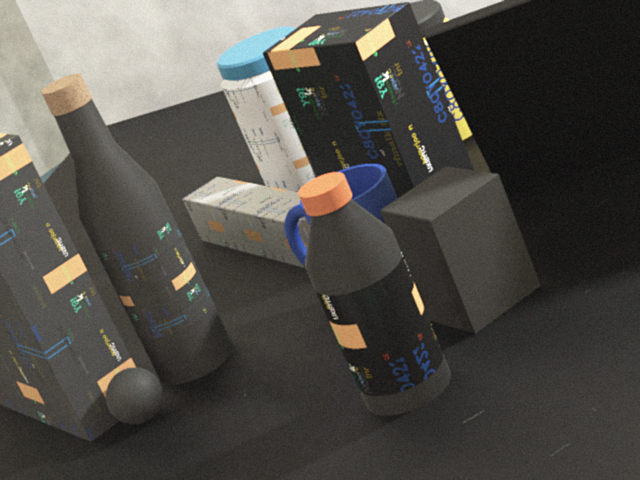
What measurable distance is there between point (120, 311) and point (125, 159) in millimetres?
243

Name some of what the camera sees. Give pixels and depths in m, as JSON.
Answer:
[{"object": "bottle", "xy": [138, 243], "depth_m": 1.092}]

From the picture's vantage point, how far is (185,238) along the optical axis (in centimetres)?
139.7

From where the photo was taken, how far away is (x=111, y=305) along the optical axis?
1324 millimetres

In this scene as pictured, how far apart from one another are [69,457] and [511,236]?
1.134 ft

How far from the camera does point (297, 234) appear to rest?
3.776 feet

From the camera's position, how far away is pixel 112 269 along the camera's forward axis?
110.6 centimetres

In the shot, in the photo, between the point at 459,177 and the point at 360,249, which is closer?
the point at 360,249

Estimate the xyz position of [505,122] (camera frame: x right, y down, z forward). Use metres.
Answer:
(0.132, -0.083, 1.113)

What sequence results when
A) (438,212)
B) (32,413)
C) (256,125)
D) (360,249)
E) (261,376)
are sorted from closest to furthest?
1. (360,249)
2. (438,212)
3. (261,376)
4. (32,413)
5. (256,125)

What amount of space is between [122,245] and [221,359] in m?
0.116

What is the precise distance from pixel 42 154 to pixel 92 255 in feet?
9.049

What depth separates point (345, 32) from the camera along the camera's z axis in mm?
1161

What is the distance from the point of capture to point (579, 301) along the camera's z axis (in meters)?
1.017

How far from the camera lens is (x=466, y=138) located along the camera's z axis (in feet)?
4.376

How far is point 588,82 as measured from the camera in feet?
3.575

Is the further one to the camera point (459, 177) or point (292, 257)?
point (292, 257)

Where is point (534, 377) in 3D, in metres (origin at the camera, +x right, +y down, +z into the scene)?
(0.130, 0.084, 0.954)
